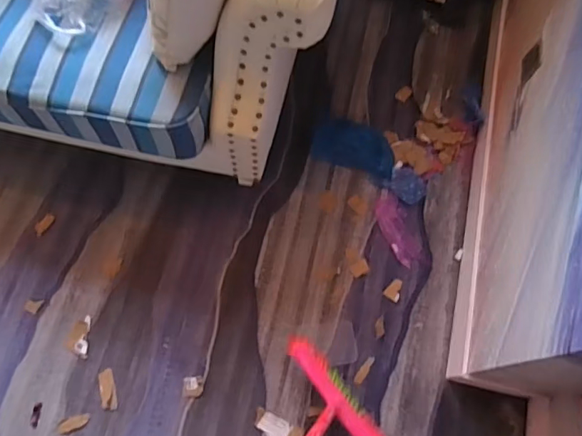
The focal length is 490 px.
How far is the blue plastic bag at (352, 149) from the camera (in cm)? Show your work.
Opposite edges: (314, 132), (394, 160)
Actual size ≈ 25.2 cm
Size in pixels = √((394 - 314)² + (160 - 132)²) = 85 px
Distance = focal length × actual size / size in pixels = 490 × 25.2 / 85 = 145.3 cm
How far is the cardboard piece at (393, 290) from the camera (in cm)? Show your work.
Opposite edges: (401, 279), (388, 299)
Actual size ≈ 6.3 cm
Size in pixels = √((401 - 388)² + (299 - 279)²) = 24 px
Distance = focal length × actual size / size in pixels = 490 × 6.3 / 24 = 128.6 cm
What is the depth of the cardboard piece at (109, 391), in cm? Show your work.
Opposite edges: (105, 368), (110, 410)
Actual size ≈ 10.4 cm
Size in pixels = √((110 - 105)² + (410 - 368)²) = 42 px
Distance = focal length × actual size / size in pixels = 490 × 10.4 / 42 = 121.3 cm
